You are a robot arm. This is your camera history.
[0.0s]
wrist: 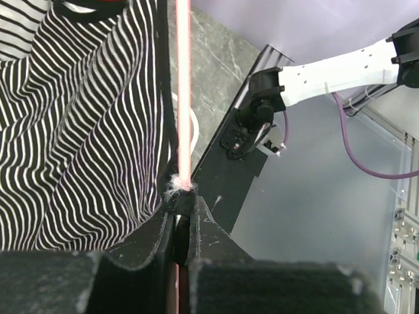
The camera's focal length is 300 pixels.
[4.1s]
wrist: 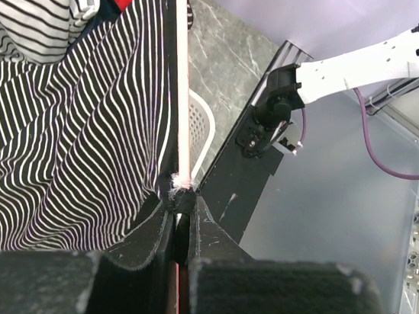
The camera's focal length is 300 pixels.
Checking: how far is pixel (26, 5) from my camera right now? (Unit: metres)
0.347
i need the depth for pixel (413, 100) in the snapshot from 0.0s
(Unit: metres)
0.890
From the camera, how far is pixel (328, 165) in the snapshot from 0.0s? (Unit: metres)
0.766
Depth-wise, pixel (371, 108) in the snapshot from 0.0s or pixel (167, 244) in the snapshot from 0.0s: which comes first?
pixel (167, 244) in the snapshot from 0.0s
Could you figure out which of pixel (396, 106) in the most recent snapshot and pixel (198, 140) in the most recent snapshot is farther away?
pixel (396, 106) in the most recent snapshot
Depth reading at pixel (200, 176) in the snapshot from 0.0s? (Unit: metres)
0.607
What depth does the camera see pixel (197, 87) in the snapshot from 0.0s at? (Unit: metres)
0.706
